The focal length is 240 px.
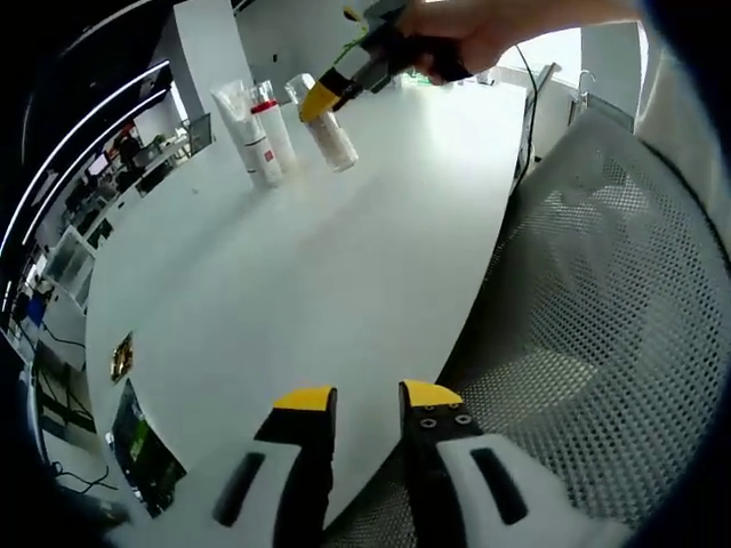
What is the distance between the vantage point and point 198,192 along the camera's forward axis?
41.9cm

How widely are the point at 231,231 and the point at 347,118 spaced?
1.452 feet

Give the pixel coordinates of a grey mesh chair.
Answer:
(605,285)

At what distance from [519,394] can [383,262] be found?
151mm

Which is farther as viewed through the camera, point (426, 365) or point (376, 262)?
point (376, 262)

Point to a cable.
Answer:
(533, 105)

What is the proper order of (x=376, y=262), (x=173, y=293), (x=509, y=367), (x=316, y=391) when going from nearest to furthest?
(x=316, y=391) → (x=509, y=367) → (x=376, y=262) → (x=173, y=293)

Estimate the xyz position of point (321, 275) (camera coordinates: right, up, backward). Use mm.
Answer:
(-43, -1, -212)

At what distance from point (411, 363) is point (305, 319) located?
0.294ft

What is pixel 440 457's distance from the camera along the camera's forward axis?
2.12 inches

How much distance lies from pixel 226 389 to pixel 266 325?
6.7 cm

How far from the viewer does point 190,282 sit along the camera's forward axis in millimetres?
238

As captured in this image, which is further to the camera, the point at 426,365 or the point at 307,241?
the point at 307,241

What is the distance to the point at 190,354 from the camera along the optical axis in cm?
17.7

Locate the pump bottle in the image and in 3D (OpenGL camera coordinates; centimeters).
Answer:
(275, 137), at (-14.8, 21.6, -31.7)

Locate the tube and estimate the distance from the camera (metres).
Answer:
[234,109], 0.241 metres

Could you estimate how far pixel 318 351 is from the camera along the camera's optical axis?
0.552 feet

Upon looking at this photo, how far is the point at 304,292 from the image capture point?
203 millimetres

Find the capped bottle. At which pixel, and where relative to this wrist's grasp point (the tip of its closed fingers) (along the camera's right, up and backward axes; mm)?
[334,143], offset (-34, 185, -96)

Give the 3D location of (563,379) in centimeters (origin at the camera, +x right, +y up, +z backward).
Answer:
(10.3, -5.6, -8.7)

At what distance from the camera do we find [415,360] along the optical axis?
6.07 inches

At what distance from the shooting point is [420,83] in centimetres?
87.1
